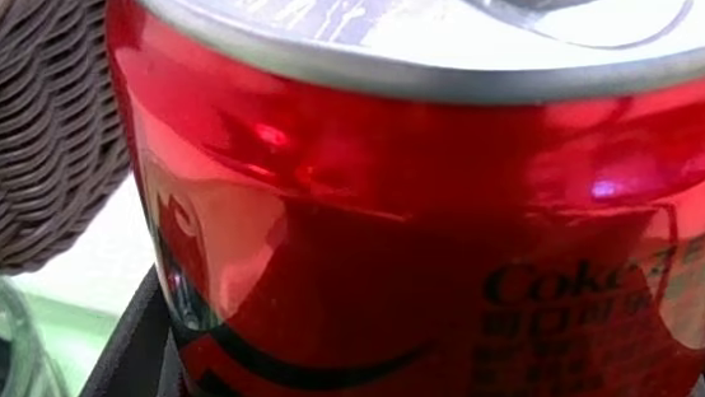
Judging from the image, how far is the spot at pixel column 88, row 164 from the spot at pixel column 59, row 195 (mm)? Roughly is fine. 16 millimeters.
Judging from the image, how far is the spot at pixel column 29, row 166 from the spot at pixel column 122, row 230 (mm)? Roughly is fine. 53 millimeters.
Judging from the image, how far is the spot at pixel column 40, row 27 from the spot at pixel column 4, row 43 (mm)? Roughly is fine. 15 millimeters.
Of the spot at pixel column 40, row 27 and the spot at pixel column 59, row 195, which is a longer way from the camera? The spot at pixel column 59, row 195.
